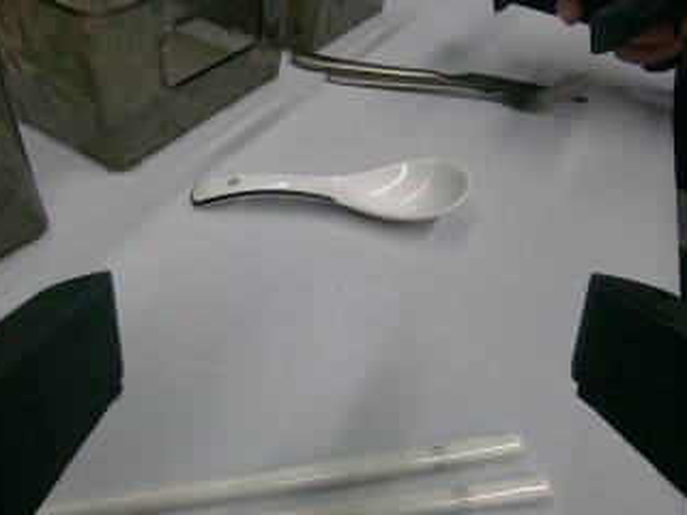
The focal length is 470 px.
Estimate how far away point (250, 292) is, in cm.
19.4
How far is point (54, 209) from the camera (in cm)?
21.0
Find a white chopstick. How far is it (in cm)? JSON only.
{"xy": [484, 449], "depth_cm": 16.2}
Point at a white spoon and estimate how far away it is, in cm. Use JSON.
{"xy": [406, 192], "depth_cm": 24.3}
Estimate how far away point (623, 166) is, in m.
0.304
